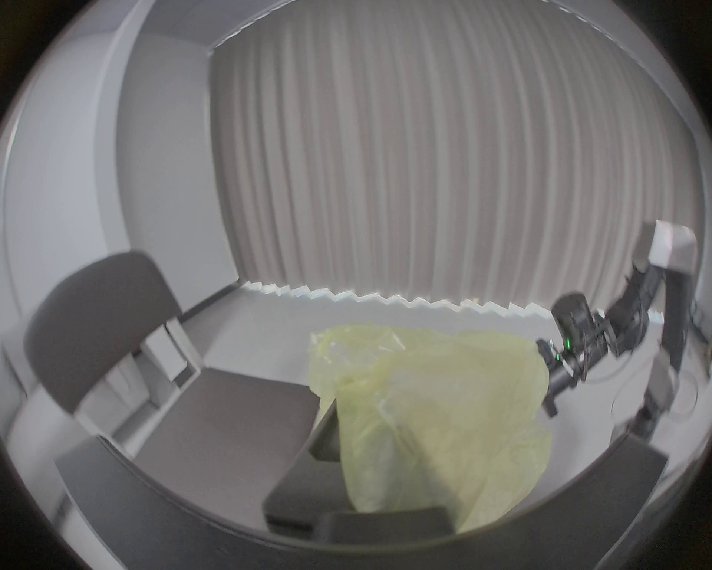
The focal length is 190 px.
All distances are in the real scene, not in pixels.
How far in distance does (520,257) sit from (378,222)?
1.035 metres

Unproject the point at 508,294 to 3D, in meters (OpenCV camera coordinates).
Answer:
(1.134, 0.062, 1.207)

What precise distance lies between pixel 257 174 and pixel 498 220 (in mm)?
1871

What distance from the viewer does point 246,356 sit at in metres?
1.048

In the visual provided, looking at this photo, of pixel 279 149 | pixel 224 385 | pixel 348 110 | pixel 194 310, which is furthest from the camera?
pixel 194 310

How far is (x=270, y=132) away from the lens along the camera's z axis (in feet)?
3.938

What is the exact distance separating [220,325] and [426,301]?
1.685 m

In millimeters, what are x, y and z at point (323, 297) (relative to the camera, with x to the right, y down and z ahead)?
(-295, 97, 1705)

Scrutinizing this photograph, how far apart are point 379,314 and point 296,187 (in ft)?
3.812

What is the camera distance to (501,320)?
1.190 meters

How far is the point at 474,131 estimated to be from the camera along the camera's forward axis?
33.62 inches

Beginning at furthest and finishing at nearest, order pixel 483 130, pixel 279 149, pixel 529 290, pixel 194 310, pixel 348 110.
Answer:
pixel 194 310 → pixel 279 149 → pixel 529 290 → pixel 348 110 → pixel 483 130

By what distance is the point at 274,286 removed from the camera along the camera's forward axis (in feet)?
6.184

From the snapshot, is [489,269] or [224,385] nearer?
[224,385]

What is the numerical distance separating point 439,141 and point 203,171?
205.2 cm

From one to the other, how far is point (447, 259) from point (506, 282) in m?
0.490

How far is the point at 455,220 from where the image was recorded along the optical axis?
45.70 inches

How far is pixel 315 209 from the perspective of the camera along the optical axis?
143.3 cm

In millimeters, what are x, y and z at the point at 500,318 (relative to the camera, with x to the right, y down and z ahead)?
(1068, 237, 1212)

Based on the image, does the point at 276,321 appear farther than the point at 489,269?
Yes

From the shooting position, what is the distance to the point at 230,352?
1074mm

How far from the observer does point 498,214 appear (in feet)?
3.364

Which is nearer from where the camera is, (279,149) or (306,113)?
(306,113)
